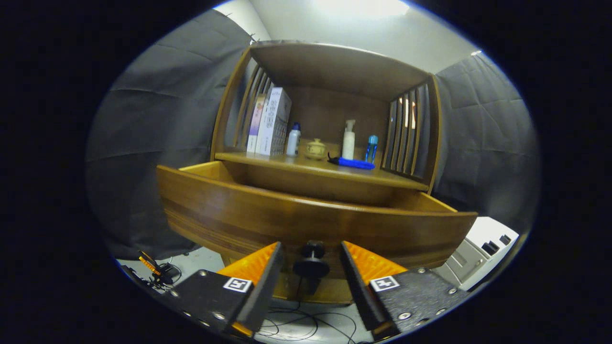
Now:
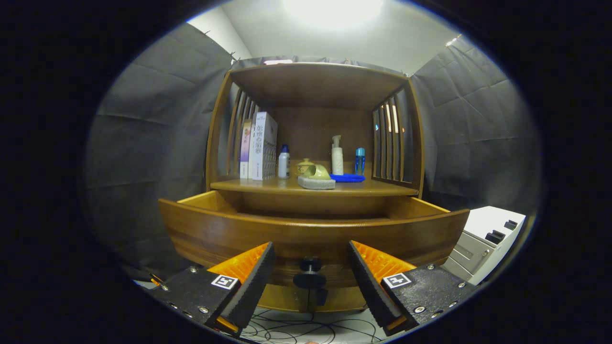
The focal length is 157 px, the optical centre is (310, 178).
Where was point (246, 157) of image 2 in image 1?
[256, 131]
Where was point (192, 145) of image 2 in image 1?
[202, 118]
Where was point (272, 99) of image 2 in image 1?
[289, 77]
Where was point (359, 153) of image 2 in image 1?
[372, 140]
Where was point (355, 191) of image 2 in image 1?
[364, 177]
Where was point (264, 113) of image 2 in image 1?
[279, 89]
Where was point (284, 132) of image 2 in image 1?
[298, 111]
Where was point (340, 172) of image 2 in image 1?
[350, 156]
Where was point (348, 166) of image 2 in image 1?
[358, 153]
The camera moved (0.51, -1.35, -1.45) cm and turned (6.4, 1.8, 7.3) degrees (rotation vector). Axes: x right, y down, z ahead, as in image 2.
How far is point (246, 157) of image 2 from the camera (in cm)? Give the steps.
Match in image 1: (256, 131)
Lens distortion: too large to triangulate
Depth by eye ≈ 49.1 cm
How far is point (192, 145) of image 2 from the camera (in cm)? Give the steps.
Match in image 1: (202, 118)
Lens distortion: too large to triangulate
Depth by eye ≈ 74.6 cm
